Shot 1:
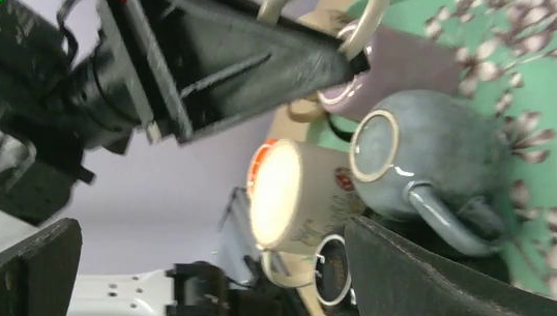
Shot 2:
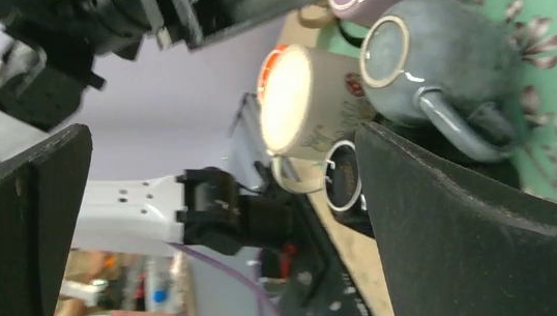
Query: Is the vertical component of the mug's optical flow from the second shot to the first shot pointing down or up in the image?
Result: down
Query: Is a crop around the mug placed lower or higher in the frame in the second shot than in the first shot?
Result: higher
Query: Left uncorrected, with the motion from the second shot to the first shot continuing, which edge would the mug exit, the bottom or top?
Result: bottom
